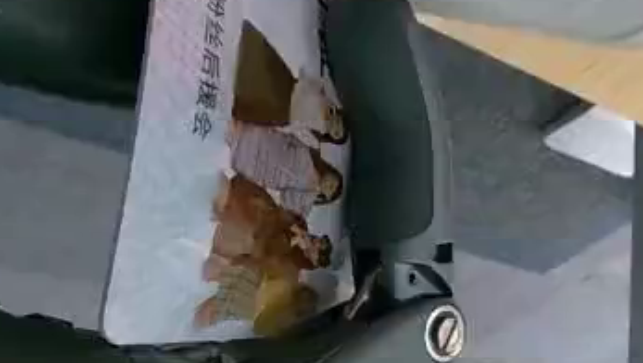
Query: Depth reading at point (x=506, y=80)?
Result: 1.35 m
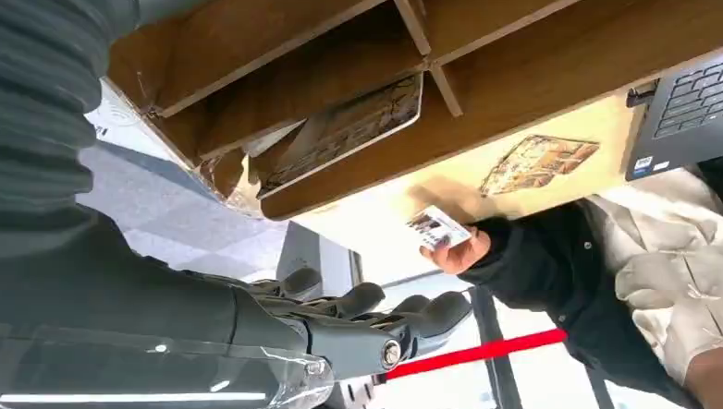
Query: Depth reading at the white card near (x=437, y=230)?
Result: 0.47 m
